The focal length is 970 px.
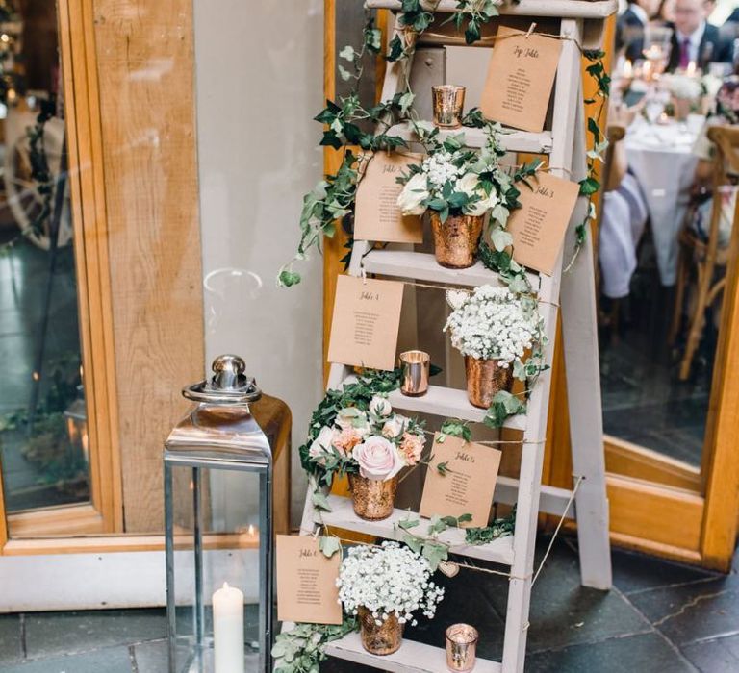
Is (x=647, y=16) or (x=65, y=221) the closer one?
(x=65, y=221)

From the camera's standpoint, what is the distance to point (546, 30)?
191 centimetres

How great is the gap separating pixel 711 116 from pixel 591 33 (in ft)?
6.59

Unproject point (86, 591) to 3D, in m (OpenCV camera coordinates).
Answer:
(-0.75, 0.67, 2.56)

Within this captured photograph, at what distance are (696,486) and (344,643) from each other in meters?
1.38

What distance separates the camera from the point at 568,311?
232 centimetres

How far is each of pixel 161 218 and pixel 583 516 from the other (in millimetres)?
1359

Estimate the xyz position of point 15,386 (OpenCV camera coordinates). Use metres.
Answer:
(-1.01, 0.14, 2.78)

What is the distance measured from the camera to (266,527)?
205 cm

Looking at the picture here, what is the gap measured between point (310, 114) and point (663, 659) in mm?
1631

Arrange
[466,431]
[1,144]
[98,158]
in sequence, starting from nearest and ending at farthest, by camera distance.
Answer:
1. [466,431]
2. [98,158]
3. [1,144]

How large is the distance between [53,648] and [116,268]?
97 cm

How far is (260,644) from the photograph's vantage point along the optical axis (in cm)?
214

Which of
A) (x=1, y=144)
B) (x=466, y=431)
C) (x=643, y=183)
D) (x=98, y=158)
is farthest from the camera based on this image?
(x=1, y=144)

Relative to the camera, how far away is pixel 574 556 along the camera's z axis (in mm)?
2910

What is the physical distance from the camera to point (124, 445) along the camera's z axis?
8.57 feet

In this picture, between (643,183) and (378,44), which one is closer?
(378,44)

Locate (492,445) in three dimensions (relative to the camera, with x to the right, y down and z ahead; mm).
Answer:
(332, 295, 2635)

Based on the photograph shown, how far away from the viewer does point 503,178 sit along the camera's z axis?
6.09 ft

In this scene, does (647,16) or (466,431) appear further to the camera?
(647,16)

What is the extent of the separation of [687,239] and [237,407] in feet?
7.74

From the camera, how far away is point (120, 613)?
2580mm

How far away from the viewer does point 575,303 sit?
2297 millimetres
